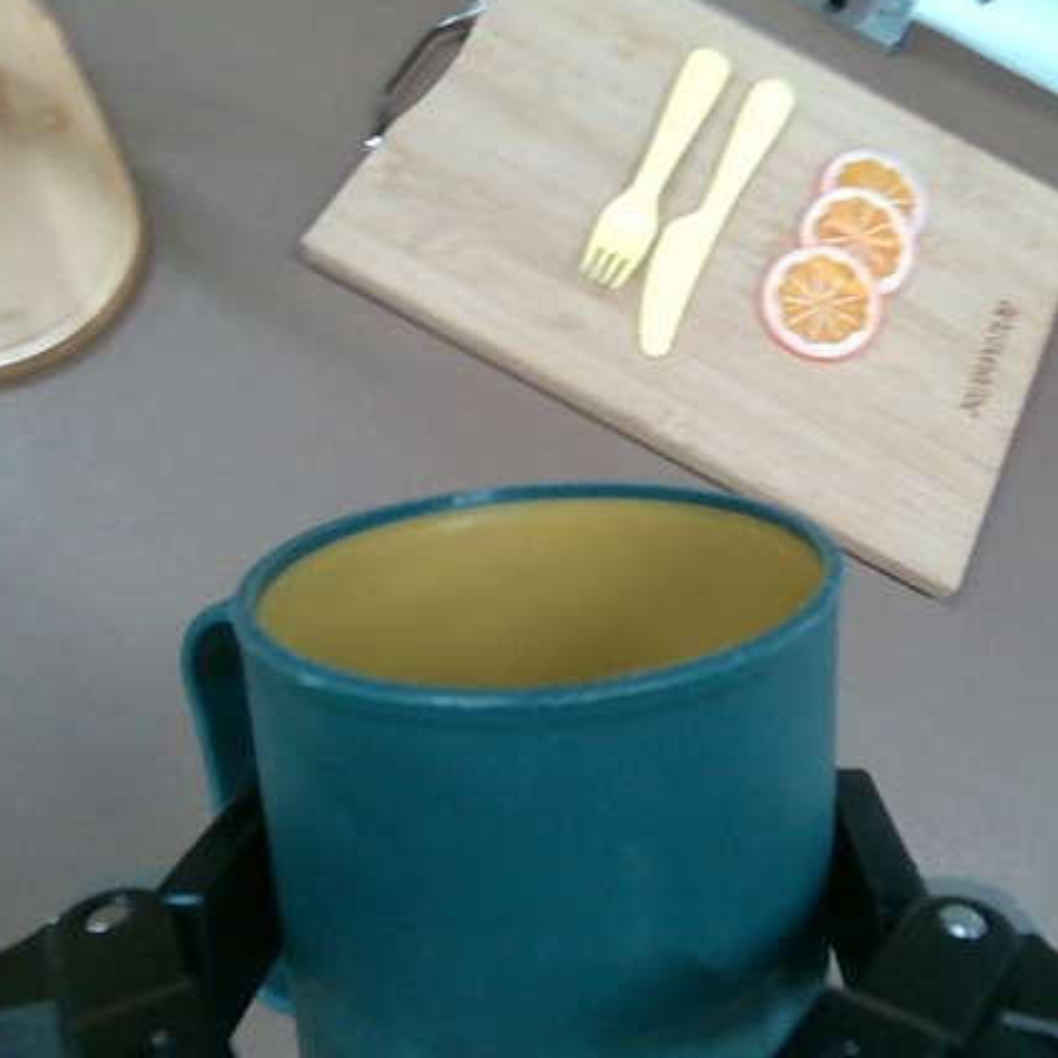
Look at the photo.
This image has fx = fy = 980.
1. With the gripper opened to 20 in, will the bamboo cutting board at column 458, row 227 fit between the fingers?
yes
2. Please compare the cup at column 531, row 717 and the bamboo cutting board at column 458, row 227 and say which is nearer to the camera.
The cup is nearer the lens.
